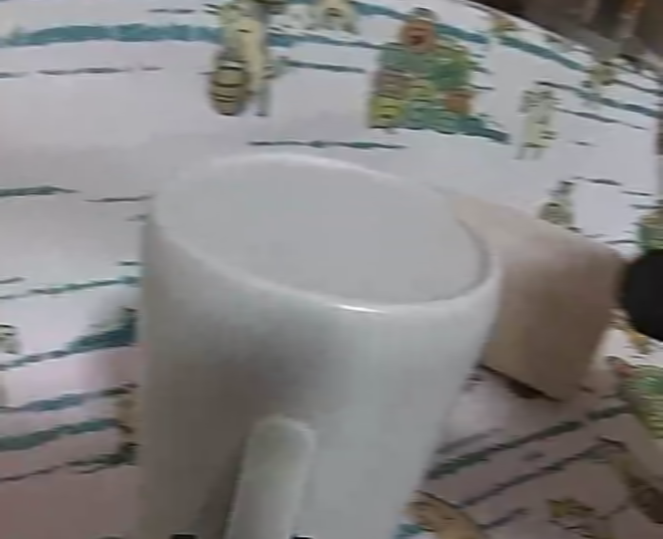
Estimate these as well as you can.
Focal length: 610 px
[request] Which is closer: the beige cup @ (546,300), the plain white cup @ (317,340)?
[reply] the plain white cup
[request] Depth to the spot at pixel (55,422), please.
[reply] 0.199 m
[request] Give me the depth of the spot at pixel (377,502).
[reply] 0.122 m
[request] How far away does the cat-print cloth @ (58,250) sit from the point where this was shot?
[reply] 0.231 m
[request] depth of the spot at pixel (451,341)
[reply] 0.107 m
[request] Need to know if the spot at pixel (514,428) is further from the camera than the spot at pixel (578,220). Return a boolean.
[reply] false
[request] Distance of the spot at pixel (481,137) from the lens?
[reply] 0.337 m
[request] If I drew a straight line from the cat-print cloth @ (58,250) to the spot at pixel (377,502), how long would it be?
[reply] 0.173 m
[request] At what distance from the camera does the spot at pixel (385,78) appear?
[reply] 0.279 m
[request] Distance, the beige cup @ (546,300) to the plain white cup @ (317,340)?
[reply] 0.178 m
